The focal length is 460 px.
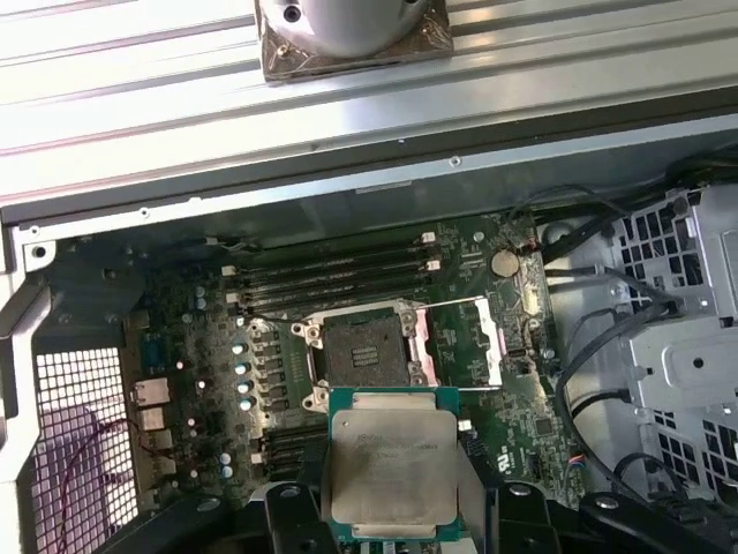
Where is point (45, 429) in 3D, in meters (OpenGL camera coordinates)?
(-0.164, -0.076, -0.231)

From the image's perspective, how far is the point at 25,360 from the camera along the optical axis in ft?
0.70

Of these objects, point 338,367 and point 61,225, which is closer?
point 61,225

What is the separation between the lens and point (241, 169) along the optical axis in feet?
0.66

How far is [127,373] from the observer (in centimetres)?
31.1

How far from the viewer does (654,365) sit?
0.839ft

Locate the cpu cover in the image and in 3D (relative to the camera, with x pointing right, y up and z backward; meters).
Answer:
(466,339), at (0.074, -0.043, -0.340)

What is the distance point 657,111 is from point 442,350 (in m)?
0.20

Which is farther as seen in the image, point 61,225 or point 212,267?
point 212,267

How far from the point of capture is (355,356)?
1.110 ft

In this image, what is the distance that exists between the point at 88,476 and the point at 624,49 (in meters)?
0.49

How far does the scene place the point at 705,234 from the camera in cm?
26.3

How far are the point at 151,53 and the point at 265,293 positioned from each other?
0.24 metres

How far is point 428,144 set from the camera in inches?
7.84

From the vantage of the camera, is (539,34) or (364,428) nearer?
(364,428)

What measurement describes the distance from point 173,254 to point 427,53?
255 mm

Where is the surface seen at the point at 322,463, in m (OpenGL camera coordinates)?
(-0.013, -0.054, -0.137)

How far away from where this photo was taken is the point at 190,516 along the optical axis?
0.327ft
